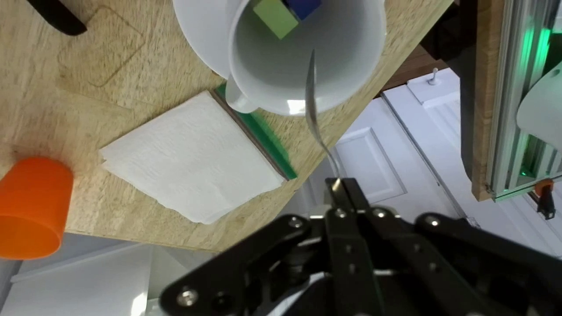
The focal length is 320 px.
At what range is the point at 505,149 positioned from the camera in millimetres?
515

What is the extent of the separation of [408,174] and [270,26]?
3.538 feet

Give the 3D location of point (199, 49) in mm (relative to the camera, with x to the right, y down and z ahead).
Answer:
(-71, -94, 273)

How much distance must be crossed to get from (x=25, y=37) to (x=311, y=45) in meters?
0.230

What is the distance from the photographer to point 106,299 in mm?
590

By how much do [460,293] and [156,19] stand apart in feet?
0.925

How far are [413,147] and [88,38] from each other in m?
1.199

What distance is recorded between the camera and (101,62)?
0.283 m

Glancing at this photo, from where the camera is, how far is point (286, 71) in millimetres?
235

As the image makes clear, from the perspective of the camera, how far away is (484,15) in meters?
0.378

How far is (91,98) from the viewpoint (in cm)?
30.7

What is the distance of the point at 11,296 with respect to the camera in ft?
2.124

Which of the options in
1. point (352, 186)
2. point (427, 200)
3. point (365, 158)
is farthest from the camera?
point (365, 158)

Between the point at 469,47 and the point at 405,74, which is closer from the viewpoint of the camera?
the point at 469,47

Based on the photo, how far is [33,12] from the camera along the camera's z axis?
0.813ft

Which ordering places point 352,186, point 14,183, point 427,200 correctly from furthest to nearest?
1. point 427,200
2. point 14,183
3. point 352,186

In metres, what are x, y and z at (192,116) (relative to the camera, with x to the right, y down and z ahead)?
(-0.093, -0.044, 0.329)

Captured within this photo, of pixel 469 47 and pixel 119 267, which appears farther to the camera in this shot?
pixel 119 267

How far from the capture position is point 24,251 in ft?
1.075

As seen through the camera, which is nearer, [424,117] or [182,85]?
[182,85]

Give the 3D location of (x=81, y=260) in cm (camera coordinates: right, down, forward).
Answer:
(-41.2, 20.5, 65.8)

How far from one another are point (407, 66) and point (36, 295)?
146.3 cm

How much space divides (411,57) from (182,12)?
1.346 metres
